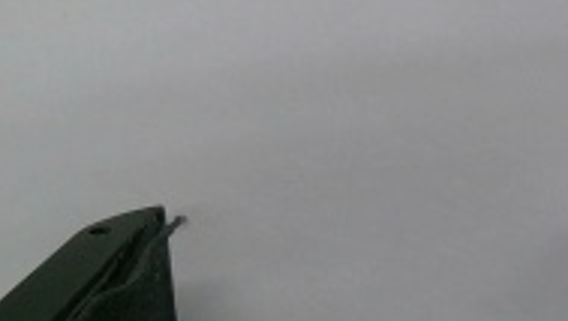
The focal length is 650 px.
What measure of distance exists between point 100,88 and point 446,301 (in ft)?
0.253

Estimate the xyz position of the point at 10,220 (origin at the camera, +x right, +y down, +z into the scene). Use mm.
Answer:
(-47, 11, 118)

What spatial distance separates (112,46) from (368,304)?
2.93 inches

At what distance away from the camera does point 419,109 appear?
122 millimetres

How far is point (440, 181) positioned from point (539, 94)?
0.090 feet

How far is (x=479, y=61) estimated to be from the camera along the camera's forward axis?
0.415ft

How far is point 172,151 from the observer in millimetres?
122

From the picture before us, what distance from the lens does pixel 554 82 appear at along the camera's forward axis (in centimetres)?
12.2

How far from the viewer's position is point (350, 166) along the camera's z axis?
117 mm

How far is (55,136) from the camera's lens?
127 millimetres

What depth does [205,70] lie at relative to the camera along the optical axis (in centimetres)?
13.2

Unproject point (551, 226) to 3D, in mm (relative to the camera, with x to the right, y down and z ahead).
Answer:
(45, 11, 106)

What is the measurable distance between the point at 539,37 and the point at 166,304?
3.49 inches

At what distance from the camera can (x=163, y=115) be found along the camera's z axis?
12.7cm

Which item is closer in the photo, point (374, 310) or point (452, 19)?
point (374, 310)

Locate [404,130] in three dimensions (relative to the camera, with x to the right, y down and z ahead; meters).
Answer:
(0.022, -0.005, 0.119)

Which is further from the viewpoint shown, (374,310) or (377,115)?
(377,115)

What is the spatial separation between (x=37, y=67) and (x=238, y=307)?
0.066 m

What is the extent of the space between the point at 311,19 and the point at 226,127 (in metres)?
0.030

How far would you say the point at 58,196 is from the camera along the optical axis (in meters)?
0.120
